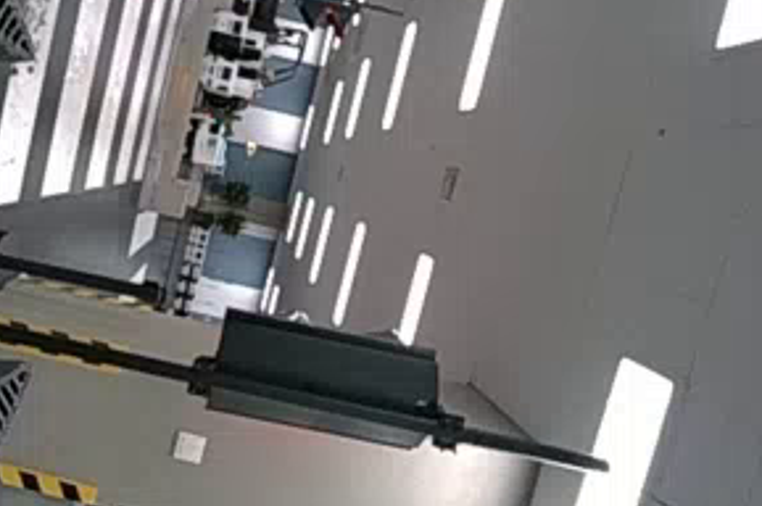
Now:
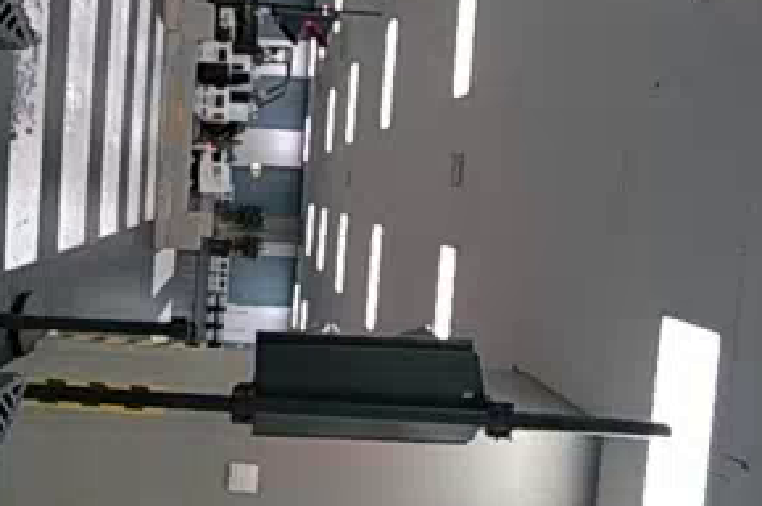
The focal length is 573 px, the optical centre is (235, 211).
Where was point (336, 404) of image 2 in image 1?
[292, 391]
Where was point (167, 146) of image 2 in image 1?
[167, 110]
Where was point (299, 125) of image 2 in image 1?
[301, 111]
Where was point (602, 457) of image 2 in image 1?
[538, 481]
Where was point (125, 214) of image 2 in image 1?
[113, 171]
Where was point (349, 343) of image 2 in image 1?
[315, 335]
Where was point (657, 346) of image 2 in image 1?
[611, 385]
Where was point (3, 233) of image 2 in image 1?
out of view
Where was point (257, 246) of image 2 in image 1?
[239, 224]
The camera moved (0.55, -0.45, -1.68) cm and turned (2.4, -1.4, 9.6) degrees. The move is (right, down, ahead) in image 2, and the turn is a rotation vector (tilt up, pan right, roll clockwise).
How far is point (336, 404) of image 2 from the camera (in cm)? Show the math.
Same point in image 1: (292, 391)
Lens distortion: small
With the camera's turn undone = (292, 391) rotated by (-2.4, 1.4, -9.6) degrees = (339, 405)
Disparity in x = 339 - 336 = 3 px, too small to triangulate
Depth by eye ~ 172.8 cm
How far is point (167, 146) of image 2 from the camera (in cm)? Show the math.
Same point in image 1: (167, 110)
Lens distortion: small
With the camera's turn undone = (167, 110) rotated by (-2.4, 1.4, -9.6) degrees = (168, 146)
Disparity in x = 168 - 167 = 1 px, too small to triangulate
Depth by eye ~ 752.8 cm
